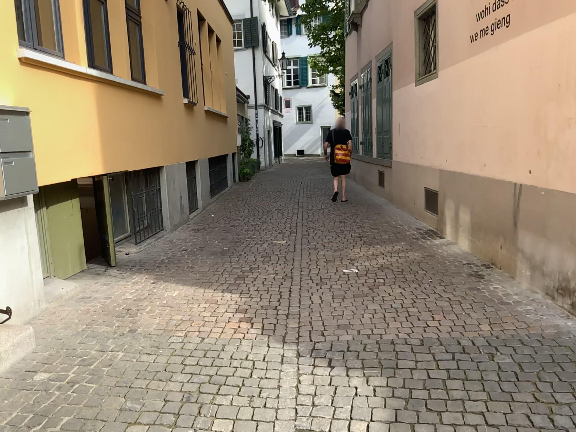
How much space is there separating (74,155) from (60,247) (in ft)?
2.89

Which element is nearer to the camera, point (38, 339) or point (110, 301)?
point (38, 339)

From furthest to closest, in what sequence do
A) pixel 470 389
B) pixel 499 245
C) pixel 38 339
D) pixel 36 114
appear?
1. pixel 499 245
2. pixel 36 114
3. pixel 38 339
4. pixel 470 389

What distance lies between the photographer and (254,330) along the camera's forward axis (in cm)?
367

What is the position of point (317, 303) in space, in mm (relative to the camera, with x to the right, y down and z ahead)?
(302, 776, 4227)

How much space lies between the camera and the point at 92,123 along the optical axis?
4.70 m

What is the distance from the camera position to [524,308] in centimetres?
380

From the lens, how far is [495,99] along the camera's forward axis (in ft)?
15.6

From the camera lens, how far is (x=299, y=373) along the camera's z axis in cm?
299

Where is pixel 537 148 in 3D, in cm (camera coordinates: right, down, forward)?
(209, -56, 392)

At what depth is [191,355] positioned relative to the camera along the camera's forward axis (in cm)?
322

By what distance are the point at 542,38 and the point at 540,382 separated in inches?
106

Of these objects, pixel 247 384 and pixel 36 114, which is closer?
pixel 247 384

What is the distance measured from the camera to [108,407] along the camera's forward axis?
8.40ft

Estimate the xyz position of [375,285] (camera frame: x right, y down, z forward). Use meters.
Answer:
(0.90, 0.68, 4.64)

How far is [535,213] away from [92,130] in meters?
4.14

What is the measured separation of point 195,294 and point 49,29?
103 inches

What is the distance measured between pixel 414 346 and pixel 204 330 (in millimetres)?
1545

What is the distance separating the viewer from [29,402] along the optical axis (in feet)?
8.43

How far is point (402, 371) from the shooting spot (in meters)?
2.95

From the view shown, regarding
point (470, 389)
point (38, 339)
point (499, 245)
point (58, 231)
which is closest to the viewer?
point (470, 389)

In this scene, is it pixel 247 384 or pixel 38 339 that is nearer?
pixel 247 384

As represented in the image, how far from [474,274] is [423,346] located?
72.2 inches
